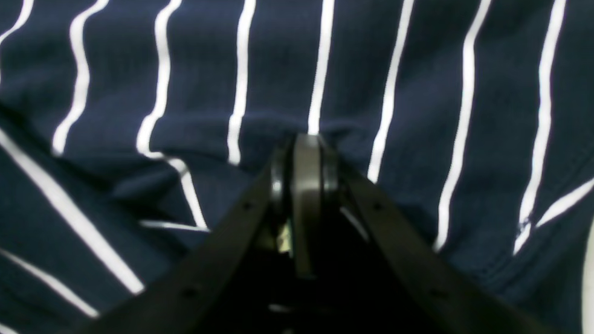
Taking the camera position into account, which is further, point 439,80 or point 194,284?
point 439,80

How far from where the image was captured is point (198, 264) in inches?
2.58

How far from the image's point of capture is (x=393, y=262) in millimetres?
64

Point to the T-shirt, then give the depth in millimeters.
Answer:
[436, 72], 119 millimeters

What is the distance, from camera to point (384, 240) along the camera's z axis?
70mm

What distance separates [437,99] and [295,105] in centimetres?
5.1

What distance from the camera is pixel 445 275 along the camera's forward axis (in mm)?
61

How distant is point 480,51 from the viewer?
119 mm

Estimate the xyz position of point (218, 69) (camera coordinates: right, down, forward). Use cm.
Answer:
(-3.0, -3.7, 12.8)

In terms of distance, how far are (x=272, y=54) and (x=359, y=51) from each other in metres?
0.032

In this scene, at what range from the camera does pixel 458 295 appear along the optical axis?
0.056 metres

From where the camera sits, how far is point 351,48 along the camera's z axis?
0.389 feet

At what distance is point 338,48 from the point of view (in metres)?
0.119

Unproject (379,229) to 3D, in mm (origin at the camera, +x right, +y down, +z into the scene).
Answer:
(19, 14, 74)

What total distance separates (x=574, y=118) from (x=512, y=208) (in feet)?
0.129
